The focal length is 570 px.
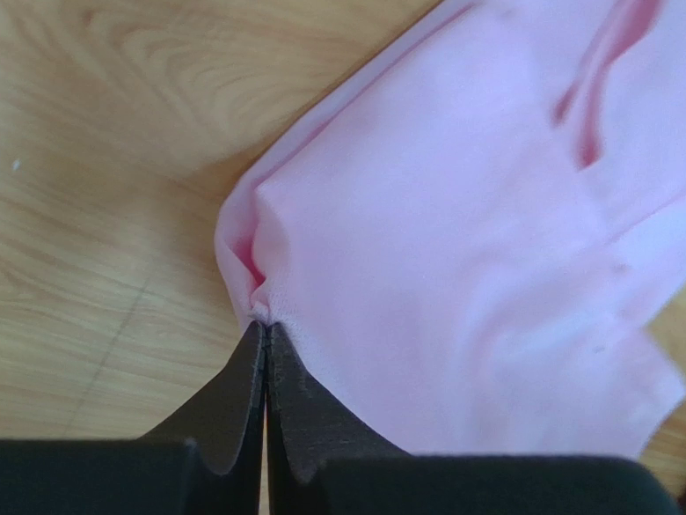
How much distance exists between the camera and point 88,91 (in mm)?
168

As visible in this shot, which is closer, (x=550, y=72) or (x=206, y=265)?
(x=206, y=265)

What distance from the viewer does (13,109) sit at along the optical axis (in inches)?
6.24

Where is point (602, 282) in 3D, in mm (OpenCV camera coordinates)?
(138, 13, 328)

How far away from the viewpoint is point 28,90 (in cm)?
15.9

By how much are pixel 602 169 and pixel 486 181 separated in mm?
72

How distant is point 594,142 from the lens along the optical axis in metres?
0.291

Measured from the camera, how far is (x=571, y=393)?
1.132ft

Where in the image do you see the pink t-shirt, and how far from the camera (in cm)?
[491,230], 27.8 cm

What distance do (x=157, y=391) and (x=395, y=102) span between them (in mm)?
145

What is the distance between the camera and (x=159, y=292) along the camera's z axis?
202 millimetres

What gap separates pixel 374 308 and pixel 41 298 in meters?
0.138

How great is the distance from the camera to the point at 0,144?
160 millimetres

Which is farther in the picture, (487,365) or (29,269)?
(487,365)

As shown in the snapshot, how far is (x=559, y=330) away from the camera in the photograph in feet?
1.063

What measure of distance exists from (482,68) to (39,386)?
212mm

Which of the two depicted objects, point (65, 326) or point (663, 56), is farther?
point (663, 56)

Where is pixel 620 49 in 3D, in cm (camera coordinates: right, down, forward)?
(12.7, -9.6, 28.2)
